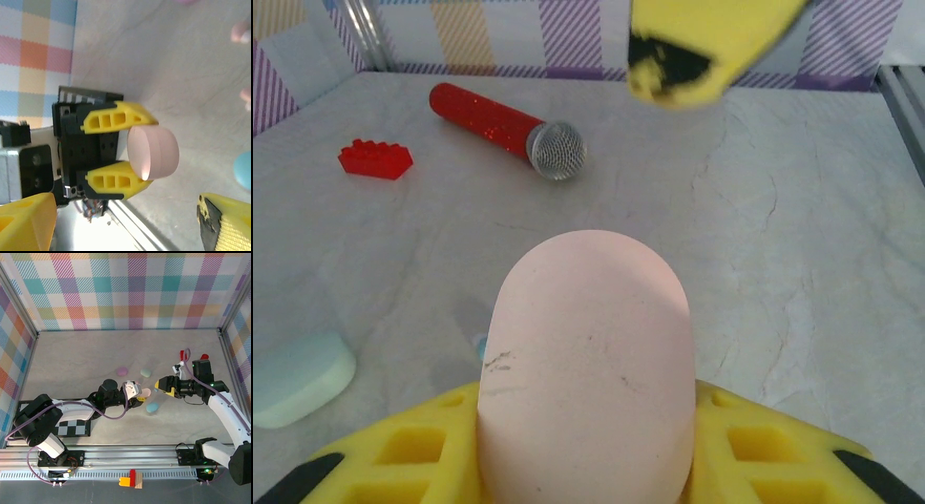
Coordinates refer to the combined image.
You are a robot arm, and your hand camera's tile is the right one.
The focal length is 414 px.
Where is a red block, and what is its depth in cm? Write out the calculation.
Location: (376, 159)
Edges: (339, 154), (411, 164)
Span in pixels = sqrt((411 - 339)^2 + (164 - 154)^2) = 73 px
Actual span: about 7.0 cm
Distance = focal length * actual span / span in pixels = 414 * 7.0 / 73 = 39.7 cm
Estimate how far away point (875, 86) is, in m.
0.500
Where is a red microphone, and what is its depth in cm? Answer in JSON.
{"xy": [505, 121], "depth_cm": 39.5}
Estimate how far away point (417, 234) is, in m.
0.340
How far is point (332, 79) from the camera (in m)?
0.623
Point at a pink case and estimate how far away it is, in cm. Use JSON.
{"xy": [589, 315], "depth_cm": 7.9}
